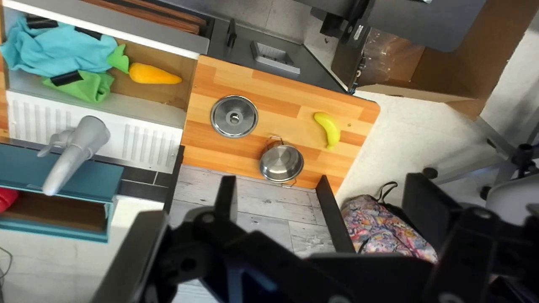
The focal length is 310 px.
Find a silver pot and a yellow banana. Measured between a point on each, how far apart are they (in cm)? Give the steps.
Silver pot: at (281, 163), depth ≈ 71.4 cm
Yellow banana: at (328, 129), depth ≈ 65.8 cm
Difference across the image ≈ 12.1 cm
Depth difference = 71.4 - 65.8 = 5.6 cm
Straight-line distance = √(difference across the image² + depth difference²) = √(12.1² + 5.6²) = 13.3 cm
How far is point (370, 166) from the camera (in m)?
1.431
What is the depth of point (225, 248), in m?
0.093
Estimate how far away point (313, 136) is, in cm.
68.0
